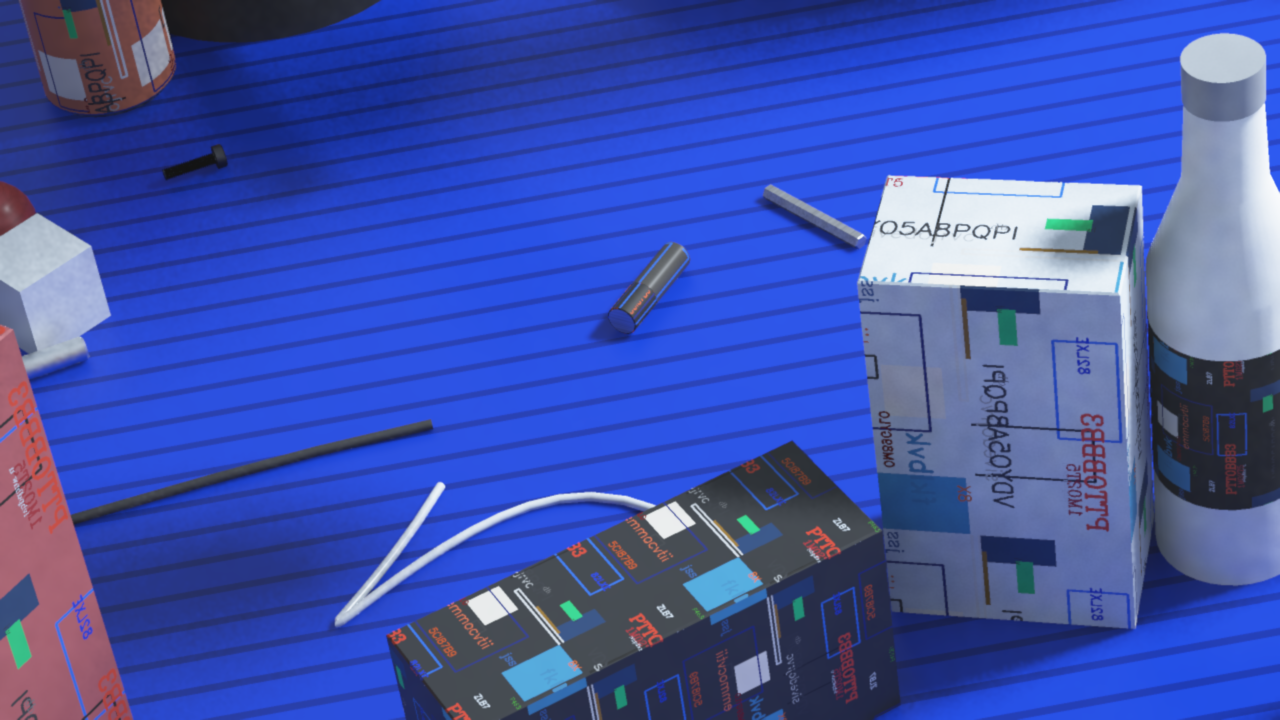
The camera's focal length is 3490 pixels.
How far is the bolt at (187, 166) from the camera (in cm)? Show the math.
Actual size ≈ 3.0 cm
Endpoints: (163, 175), (224, 154)
Size in pixels = √((224 - 163)² + (175 - 154)²) = 65 px
Distance = focal length × actual size / size in pixels = 3490 × 3.0 / 65 = 161.1 cm
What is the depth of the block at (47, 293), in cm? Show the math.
Actual size ≈ 5.8 cm
Endpoints: (27, 220), (61, 341)
Size in pixels = √((61 - 27)² + (341 - 220)²) = 126 px
Distance = focal length × actual size / size in pixels = 3490 × 5.8 / 126 = 160.7 cm
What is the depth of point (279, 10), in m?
1.730
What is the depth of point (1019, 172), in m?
1.584
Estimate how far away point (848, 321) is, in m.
1.518
